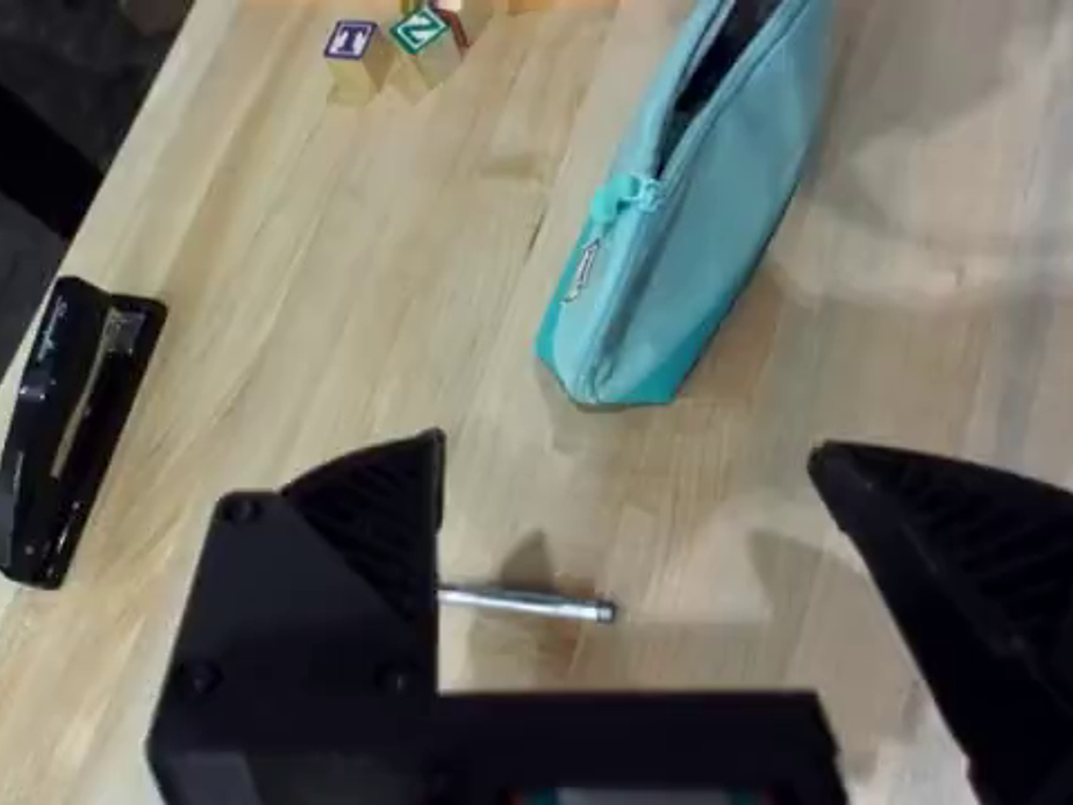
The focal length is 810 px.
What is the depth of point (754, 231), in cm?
38.1
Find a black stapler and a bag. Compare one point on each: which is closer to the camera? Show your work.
Black stapler: pixel (101, 327), depth ≈ 47.7 cm
Bag: pixel (691, 200), depth ≈ 34.9 cm
Comparison: 34.9 < 47.7
Closer: bag
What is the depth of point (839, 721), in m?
0.34
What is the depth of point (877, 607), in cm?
35.5
